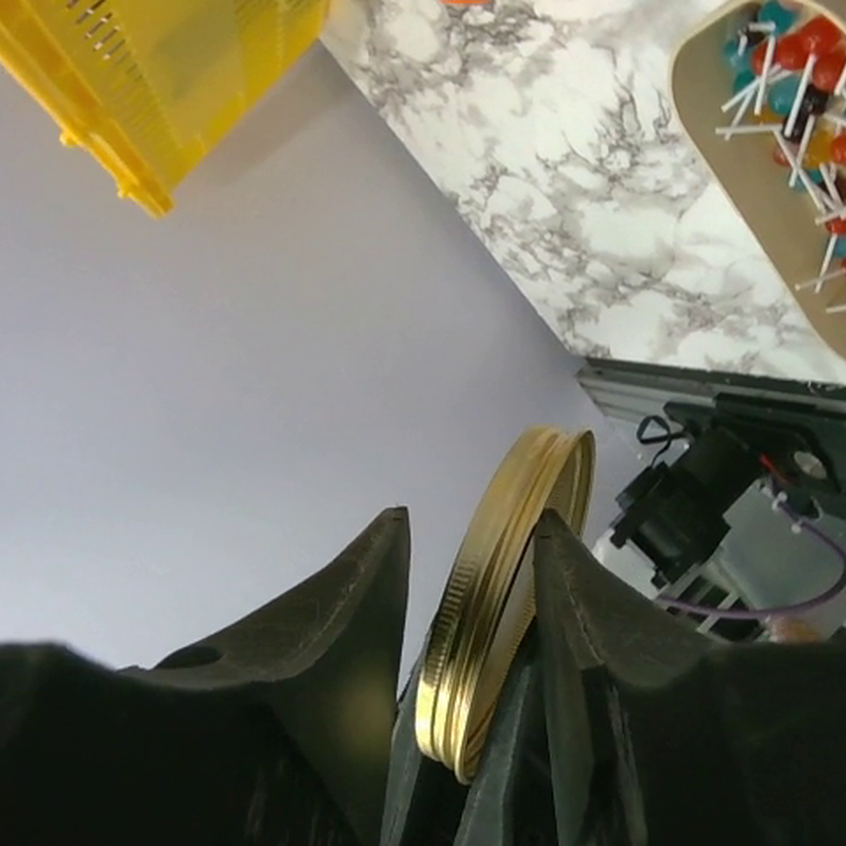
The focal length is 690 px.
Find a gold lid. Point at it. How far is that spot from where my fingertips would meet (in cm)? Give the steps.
Where the fingertips would meet: pixel (471, 518), depth ≈ 14.9 cm
Gold lid: pixel (485, 612), depth ≈ 13.2 cm
Forward = object depth − fingertip depth = 13.2 − 14.9 = -1.7 cm
Right of the fingertips ≈ 0.3 cm
Down from the fingertips ≈ 1.6 cm
Total distance = √(forward² + right² + down²) = √((-1.7)² + 0.3² + 1.6²) = 2.4 cm
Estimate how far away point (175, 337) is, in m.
0.723
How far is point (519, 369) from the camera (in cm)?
85.0
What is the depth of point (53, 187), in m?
0.668
